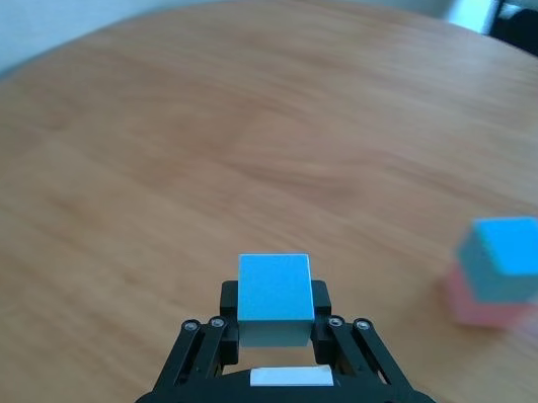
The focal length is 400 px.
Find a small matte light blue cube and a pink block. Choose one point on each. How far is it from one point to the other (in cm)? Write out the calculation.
Small matte light blue cube: pixel (276, 313), depth ~ 15.4 cm
Pink block: pixel (493, 315), depth ~ 20.6 cm
Gap across the image ~ 11.9 cm
Depth gap = 20.6 - 15.4 = 5.2 cm
Total distance = sqrt(gap across the image**2 + depth gap**2) = sqrt(11.9**2 + 5.2**2) = 13.0 cm
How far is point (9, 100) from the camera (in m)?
0.36
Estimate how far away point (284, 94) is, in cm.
35.8
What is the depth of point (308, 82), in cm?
36.9
